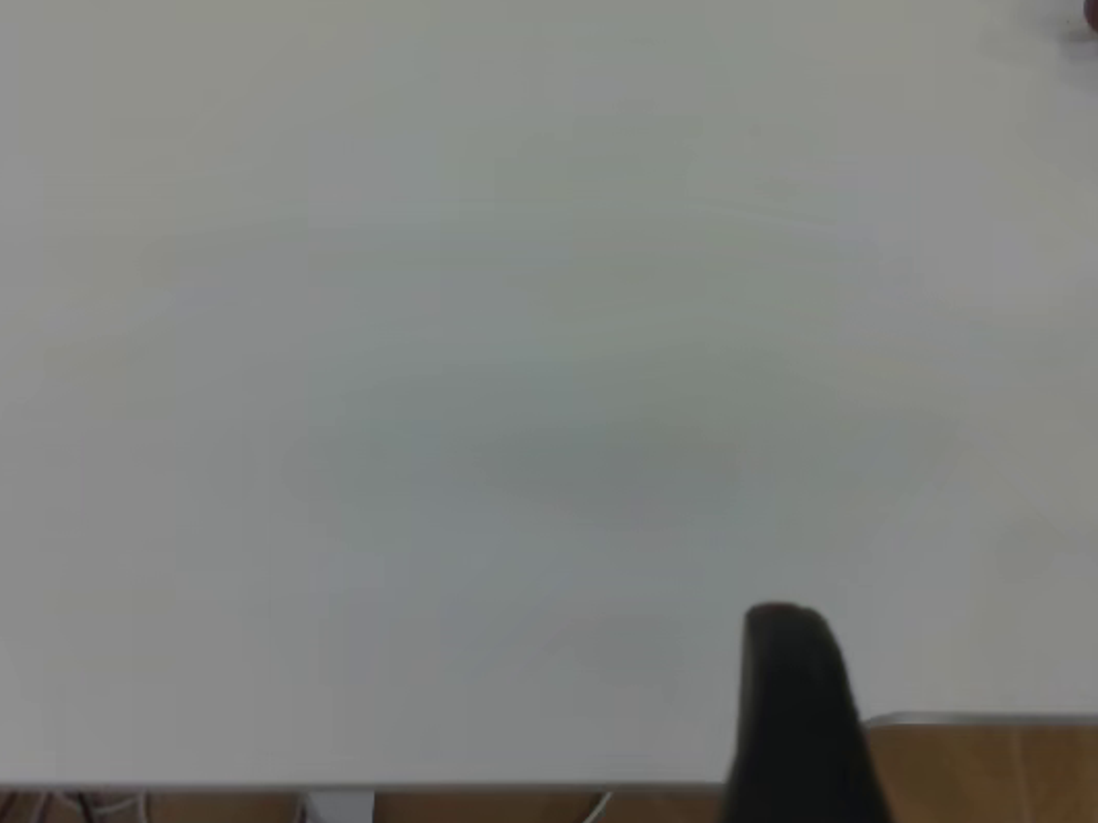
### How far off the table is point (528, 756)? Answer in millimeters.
0 millimetres

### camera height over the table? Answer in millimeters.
462 millimetres

